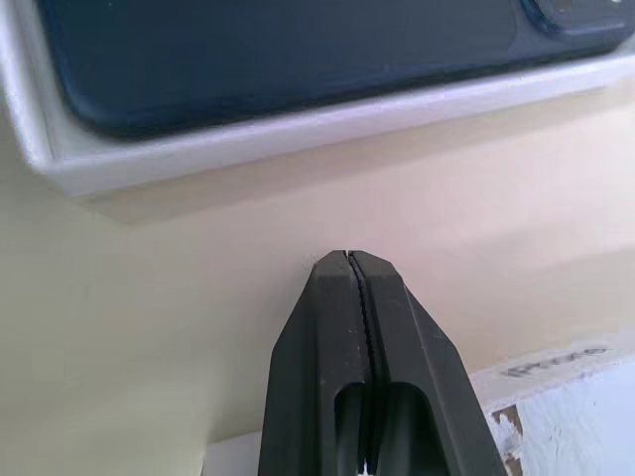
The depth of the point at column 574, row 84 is 4.7 inches.
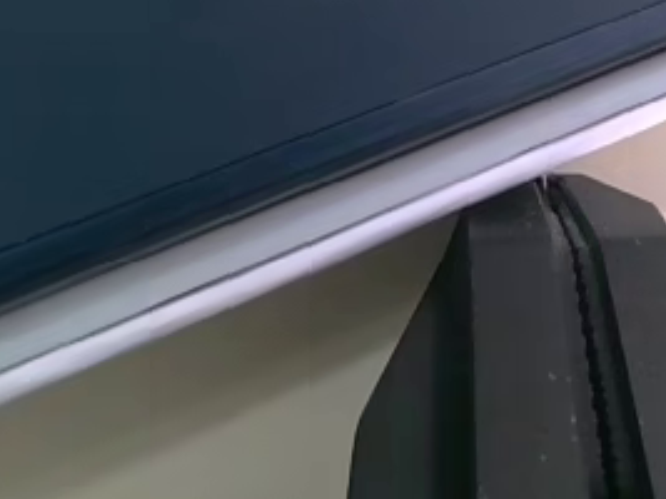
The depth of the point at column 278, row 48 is 3.0 inches.
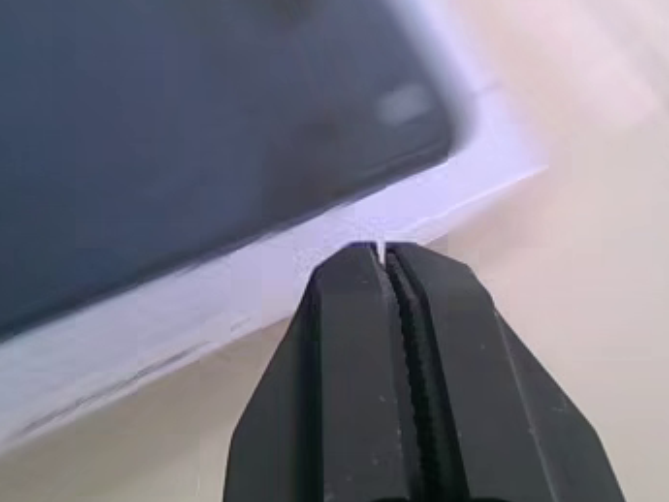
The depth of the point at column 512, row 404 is 2.6 inches.
